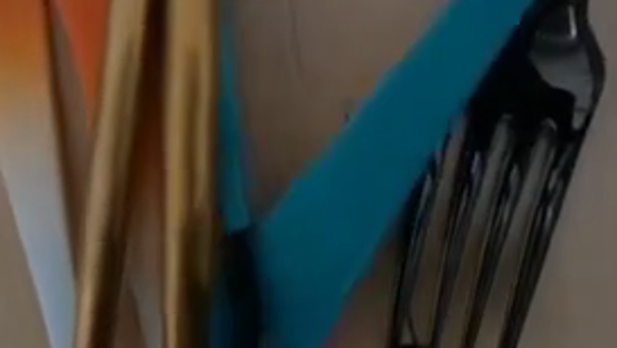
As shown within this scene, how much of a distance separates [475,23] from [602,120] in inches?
0.89

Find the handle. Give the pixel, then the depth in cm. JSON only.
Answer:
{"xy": [279, 324], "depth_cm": 10.6}

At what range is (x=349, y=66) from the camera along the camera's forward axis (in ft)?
0.344

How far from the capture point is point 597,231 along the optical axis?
0.107 meters

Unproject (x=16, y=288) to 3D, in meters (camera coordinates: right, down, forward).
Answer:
(-0.044, 0.017, 0.107)

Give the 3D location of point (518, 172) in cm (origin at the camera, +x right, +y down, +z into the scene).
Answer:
(2.9, 0.0, 10.5)

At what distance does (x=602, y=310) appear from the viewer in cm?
10.8

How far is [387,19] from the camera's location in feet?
0.344

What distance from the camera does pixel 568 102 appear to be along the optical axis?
104 mm

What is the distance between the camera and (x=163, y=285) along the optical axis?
105 millimetres

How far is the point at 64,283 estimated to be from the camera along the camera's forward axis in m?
0.106

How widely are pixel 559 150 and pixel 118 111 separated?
2.43 inches

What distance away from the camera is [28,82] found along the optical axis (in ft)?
0.343

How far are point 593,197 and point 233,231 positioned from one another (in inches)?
2.03
